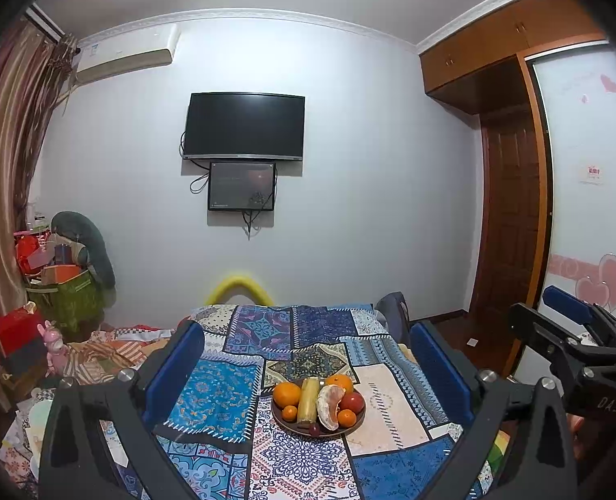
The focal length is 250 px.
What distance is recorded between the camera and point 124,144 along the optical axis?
1.181 meters

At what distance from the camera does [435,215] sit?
1828 mm

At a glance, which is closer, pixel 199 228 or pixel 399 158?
pixel 199 228

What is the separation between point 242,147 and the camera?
52.34 inches

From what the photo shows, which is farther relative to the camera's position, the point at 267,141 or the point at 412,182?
the point at 412,182

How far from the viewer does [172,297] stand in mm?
1430

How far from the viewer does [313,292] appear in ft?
5.477

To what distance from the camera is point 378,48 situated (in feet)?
4.822

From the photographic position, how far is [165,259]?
1.385 meters

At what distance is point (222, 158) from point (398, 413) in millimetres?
1435

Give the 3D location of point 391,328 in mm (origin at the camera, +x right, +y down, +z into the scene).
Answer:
(566, 534, 1567)

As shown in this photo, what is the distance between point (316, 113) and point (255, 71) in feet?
1.690

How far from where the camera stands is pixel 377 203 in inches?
65.95

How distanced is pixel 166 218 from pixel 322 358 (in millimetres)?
1255

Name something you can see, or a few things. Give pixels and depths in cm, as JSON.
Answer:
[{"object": "peeled pomelo wedge", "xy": [329, 401], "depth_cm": 40.9}, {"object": "red apple", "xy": [353, 401], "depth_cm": 42.0}, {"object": "blue patchwork tablecloth", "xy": [214, 399], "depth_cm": 42.6}, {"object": "round dark-brown plate", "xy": [328, 434], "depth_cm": 35.9}, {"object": "pale yellow banana", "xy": [309, 399], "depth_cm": 41.8}]

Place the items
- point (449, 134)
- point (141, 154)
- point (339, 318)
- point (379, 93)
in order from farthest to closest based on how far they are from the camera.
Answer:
point (449, 134), point (379, 93), point (141, 154), point (339, 318)

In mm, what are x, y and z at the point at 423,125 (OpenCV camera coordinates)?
(926, -1004, 1672)

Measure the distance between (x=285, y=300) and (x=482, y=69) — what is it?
2101 millimetres
